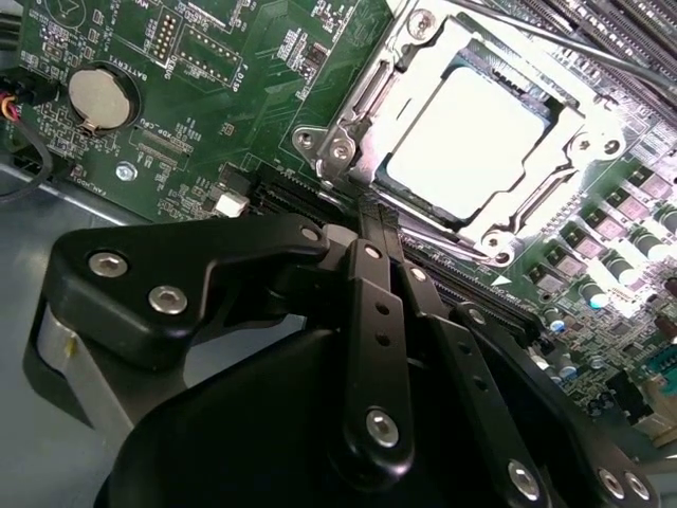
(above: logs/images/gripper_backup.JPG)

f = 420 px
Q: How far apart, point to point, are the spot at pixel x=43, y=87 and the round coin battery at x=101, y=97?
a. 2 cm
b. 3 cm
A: a. 2 cm
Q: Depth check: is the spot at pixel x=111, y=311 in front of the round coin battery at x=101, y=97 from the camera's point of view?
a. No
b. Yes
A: b. Yes
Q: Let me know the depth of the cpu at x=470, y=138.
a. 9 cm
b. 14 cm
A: b. 14 cm
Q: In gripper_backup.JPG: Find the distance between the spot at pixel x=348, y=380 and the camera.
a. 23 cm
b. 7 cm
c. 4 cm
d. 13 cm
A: b. 7 cm
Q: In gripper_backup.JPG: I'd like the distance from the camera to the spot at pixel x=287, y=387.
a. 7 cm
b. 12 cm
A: a. 7 cm
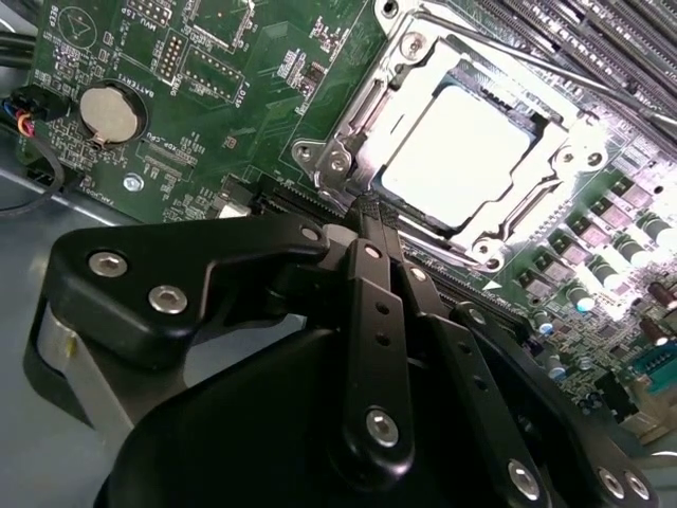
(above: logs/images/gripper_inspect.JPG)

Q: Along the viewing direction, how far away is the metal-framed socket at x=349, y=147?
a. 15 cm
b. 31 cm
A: a. 15 cm
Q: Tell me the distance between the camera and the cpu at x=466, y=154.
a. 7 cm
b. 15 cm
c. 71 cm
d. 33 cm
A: b. 15 cm
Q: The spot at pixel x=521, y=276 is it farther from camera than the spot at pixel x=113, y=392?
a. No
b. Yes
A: b. Yes
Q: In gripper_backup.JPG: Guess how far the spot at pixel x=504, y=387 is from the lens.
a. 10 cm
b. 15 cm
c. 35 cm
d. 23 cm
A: a. 10 cm
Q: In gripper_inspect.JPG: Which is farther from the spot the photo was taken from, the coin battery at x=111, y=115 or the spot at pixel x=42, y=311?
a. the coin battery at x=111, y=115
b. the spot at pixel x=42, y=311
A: a. the coin battery at x=111, y=115
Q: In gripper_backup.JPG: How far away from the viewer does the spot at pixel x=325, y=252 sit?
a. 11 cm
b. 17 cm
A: a. 11 cm
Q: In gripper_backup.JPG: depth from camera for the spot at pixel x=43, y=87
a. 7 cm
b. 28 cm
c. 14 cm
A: c. 14 cm
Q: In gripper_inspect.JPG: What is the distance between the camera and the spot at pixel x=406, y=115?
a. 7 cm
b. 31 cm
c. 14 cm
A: c. 14 cm
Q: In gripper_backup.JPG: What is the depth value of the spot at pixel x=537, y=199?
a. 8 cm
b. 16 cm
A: b. 16 cm
